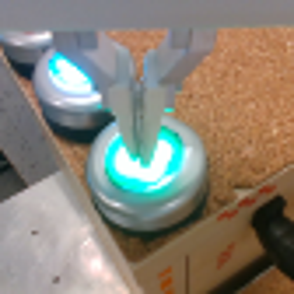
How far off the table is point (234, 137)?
0.0cm
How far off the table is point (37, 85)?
3.8cm
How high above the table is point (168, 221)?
2.1cm
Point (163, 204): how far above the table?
3.1cm
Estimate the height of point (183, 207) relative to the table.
2.5cm
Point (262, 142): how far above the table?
0.0cm
